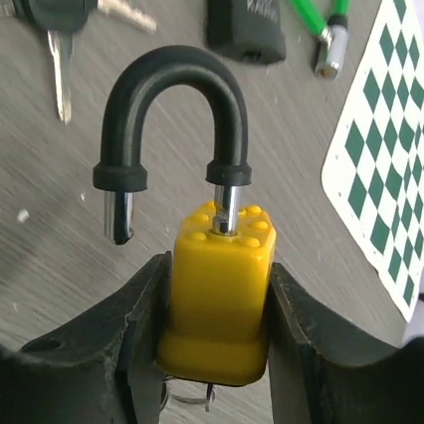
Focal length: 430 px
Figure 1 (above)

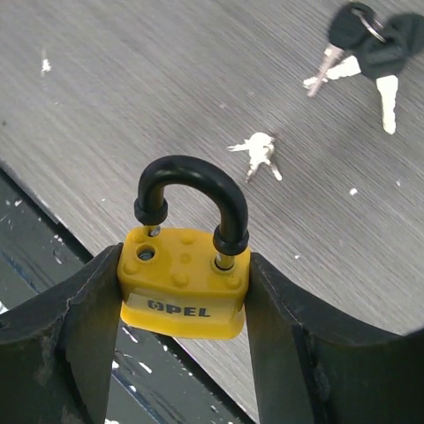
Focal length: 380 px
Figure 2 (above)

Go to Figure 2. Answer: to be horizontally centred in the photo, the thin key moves left.
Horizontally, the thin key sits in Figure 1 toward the left.
